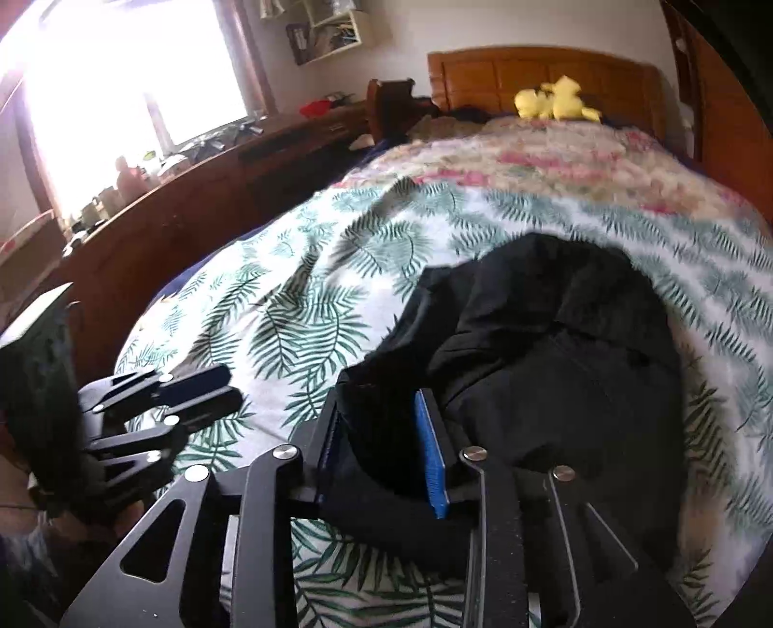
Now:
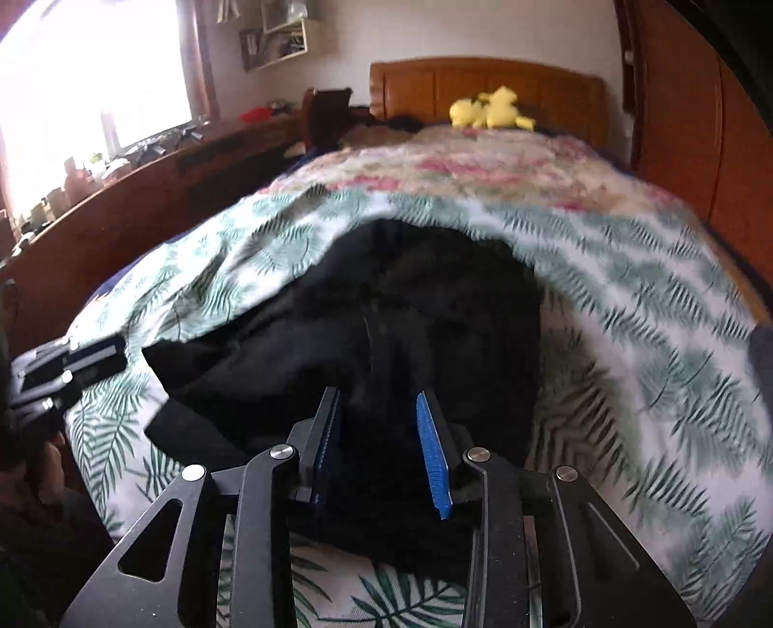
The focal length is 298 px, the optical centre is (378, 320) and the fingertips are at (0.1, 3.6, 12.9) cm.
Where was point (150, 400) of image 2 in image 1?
[255, 430]
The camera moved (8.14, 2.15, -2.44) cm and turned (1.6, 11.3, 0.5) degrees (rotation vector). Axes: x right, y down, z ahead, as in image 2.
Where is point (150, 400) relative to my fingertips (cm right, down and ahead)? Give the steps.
Same point in image 1: (255, 430)
Lens distortion: too large to triangulate
Estimated depth ≈ 23.3 cm
Right of the camera ≈ -23.7 cm
Down from the camera ≈ 8.3 cm
Offset = (right, down, depth) − fingertips = (-23.7, 8.3, 23.3) − (0.1, 3.6, 12.9) = (-23.8, 4.7, 10.4) cm
Between the fingers? no
